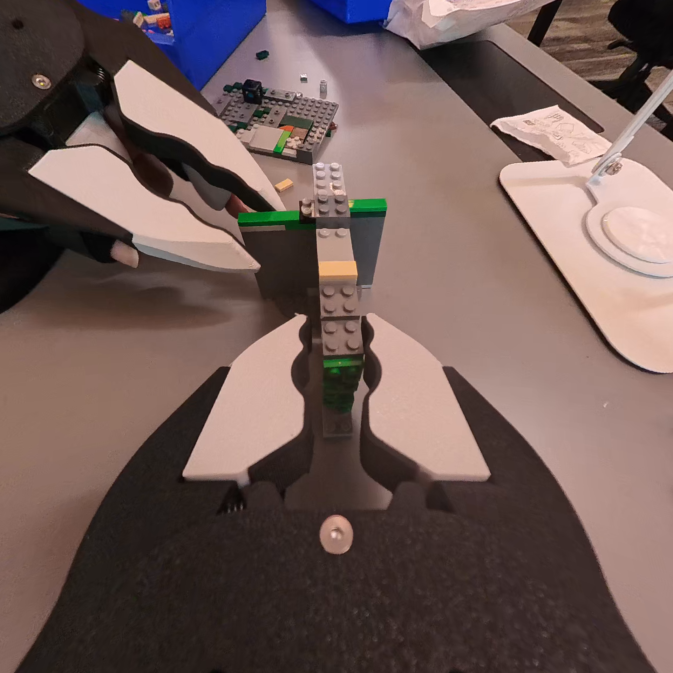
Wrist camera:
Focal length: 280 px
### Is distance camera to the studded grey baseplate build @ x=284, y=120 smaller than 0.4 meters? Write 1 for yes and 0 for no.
1

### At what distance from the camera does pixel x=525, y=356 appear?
about 0.194 meters

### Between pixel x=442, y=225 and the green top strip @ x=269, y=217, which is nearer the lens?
the green top strip @ x=269, y=217

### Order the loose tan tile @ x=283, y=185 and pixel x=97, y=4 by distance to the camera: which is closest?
the loose tan tile @ x=283, y=185

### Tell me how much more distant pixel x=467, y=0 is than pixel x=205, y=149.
about 0.226 meters

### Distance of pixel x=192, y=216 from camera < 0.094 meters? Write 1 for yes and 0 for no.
0

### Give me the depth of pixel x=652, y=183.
about 0.282 meters

